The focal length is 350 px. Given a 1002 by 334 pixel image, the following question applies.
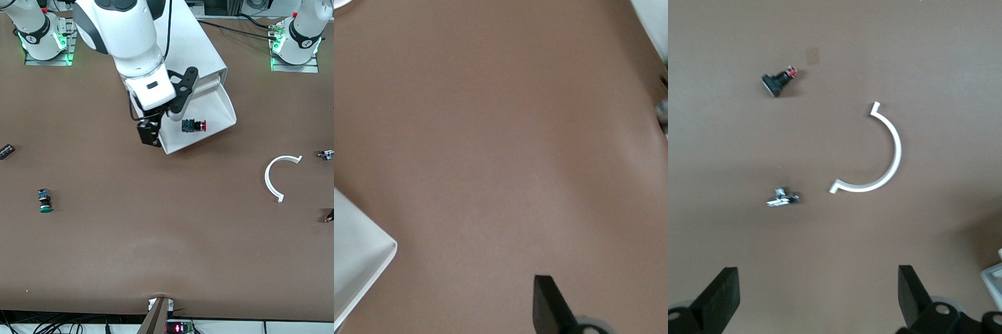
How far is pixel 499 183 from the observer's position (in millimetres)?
531

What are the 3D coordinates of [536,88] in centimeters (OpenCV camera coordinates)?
(5.5, -12.5, 55.7)

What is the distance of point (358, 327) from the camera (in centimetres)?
46.7

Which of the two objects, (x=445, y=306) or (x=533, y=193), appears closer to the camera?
(x=445, y=306)

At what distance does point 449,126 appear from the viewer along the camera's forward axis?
520mm

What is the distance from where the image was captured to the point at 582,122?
569 mm

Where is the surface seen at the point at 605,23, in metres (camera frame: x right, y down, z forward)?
(0.171, -0.238, 0.595)

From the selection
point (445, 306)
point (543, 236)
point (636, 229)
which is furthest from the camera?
point (636, 229)

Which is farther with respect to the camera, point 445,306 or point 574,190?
point 574,190

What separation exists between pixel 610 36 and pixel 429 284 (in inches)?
19.18

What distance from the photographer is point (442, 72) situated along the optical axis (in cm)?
52.5

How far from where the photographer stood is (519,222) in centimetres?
53.2

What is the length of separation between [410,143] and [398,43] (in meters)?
0.155

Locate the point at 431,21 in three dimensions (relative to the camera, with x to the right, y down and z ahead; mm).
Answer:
(-109, -228, 528)

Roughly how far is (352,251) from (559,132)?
1.153ft

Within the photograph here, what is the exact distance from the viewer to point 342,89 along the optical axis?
489 mm

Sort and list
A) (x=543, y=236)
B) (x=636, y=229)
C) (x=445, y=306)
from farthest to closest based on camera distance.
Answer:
(x=636, y=229) > (x=543, y=236) > (x=445, y=306)

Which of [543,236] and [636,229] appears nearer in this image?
[543,236]

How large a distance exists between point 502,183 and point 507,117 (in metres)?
0.102

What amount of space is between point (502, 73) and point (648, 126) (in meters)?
0.253

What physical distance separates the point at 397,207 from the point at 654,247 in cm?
40.0

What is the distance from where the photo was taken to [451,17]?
537 millimetres

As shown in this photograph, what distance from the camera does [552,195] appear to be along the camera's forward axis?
548 mm
